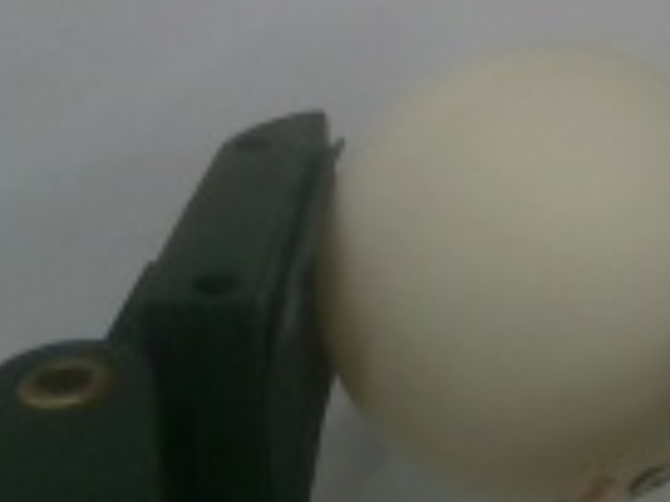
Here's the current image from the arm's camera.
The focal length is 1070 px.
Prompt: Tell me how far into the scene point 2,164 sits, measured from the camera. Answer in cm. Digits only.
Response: 14.5

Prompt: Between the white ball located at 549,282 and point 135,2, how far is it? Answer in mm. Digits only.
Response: 105

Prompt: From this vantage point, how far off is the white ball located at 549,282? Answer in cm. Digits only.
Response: 7.0

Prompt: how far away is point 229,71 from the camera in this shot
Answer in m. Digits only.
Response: 0.154

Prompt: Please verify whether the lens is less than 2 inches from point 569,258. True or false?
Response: false

